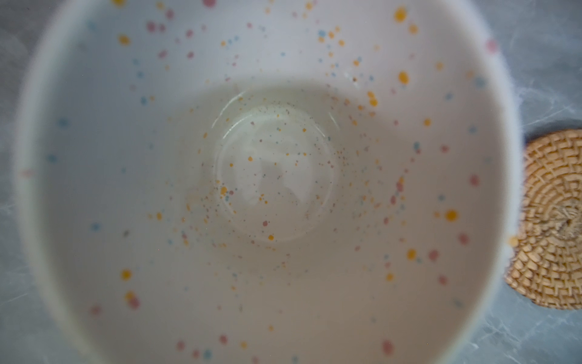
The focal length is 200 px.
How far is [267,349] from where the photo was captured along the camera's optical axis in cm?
6.0

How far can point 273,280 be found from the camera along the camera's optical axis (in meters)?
0.09

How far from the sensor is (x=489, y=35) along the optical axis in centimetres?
12.8

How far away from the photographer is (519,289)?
13.4cm

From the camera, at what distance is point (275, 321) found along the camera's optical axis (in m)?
0.07

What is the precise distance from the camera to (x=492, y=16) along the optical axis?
0.13 m

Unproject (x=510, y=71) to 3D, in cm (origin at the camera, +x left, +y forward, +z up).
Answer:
(-14.5, 13.1, 6.4)

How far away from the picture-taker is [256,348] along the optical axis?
0.07m

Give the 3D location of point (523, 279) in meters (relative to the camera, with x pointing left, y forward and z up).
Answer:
(-0.156, 0.133, -0.061)

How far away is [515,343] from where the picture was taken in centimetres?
14.1

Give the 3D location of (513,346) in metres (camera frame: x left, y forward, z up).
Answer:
(-0.159, 0.141, -0.108)

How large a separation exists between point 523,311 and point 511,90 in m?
0.14

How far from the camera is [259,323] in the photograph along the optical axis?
0.07 m
